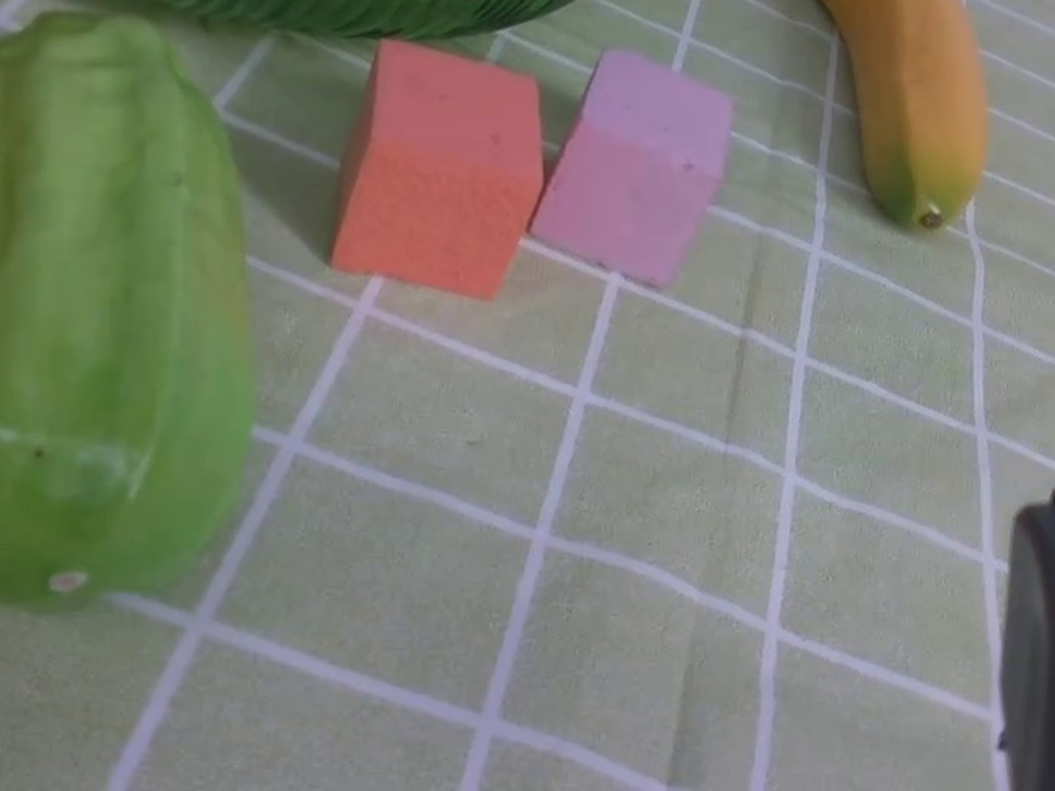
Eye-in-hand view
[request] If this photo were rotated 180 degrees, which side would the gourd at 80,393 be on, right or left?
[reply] Right.
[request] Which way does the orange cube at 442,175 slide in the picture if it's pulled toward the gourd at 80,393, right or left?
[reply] Left.
